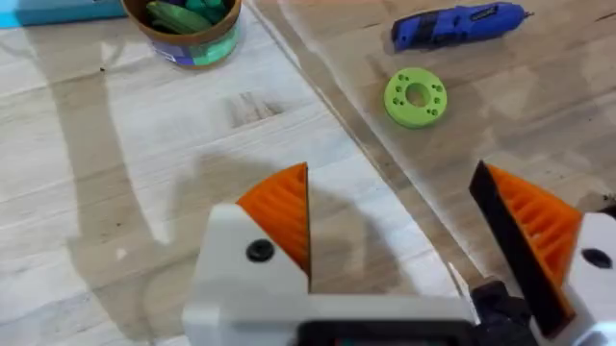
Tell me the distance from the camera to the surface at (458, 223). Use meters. 0.47
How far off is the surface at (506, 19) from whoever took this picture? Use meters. 0.51
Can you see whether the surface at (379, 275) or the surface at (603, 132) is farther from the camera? surface at (603, 132)
